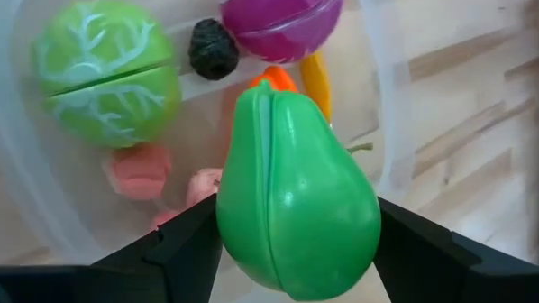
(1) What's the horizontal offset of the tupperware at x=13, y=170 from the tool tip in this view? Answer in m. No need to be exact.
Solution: Left: 0.12 m.
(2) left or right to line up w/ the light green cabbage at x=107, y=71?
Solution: Left.
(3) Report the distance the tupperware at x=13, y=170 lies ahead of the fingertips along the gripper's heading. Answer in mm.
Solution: 17 mm.
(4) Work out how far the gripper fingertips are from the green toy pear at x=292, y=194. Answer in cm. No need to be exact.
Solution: 4 cm.
